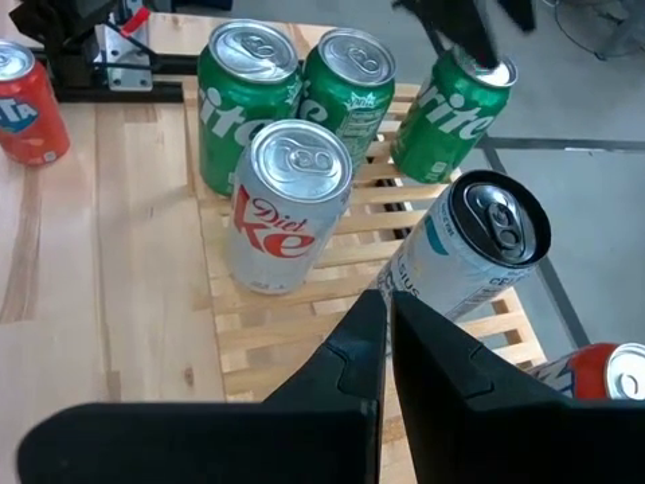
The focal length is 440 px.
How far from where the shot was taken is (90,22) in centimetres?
47.8

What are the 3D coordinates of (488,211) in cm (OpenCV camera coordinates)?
(7.8, -1.4, 19.8)

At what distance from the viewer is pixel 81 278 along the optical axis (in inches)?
18.22

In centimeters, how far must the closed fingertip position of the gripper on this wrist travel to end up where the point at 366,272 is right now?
24.6

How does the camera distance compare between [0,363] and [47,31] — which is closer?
[0,363]

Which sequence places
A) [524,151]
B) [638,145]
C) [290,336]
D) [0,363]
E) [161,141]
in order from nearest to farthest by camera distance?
[290,336] → [0,363] → [161,141] → [524,151] → [638,145]

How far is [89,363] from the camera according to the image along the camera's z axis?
42.6cm

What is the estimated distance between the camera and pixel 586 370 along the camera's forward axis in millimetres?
220

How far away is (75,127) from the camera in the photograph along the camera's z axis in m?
0.549

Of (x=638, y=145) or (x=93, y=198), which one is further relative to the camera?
(x=638, y=145)

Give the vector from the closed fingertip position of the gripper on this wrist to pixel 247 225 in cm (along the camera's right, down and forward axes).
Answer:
(-5.9, -2.7, 13.7)

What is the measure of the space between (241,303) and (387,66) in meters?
0.191

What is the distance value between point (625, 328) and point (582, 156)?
0.930 m

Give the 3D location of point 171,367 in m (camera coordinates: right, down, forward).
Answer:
(-0.147, 0.123, 0.441)

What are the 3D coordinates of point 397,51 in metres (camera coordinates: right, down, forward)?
(0.379, -0.959, 2.168)

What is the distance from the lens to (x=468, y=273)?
0.639 ft

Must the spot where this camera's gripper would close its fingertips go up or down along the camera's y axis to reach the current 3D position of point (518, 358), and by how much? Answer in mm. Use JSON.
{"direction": "down", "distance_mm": 77}

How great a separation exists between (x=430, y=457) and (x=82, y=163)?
0.558m

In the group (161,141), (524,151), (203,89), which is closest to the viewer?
(203,89)

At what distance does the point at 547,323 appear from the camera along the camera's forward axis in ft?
5.168

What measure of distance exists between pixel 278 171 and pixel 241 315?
0.126m

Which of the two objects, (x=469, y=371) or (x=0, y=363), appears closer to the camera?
(x=469, y=371)

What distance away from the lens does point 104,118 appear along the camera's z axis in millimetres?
564

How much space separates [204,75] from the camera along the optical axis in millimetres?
263

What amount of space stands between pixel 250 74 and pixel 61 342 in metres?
0.332

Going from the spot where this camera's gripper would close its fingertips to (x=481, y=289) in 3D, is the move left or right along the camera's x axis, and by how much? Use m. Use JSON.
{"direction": "right", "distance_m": 0.057}
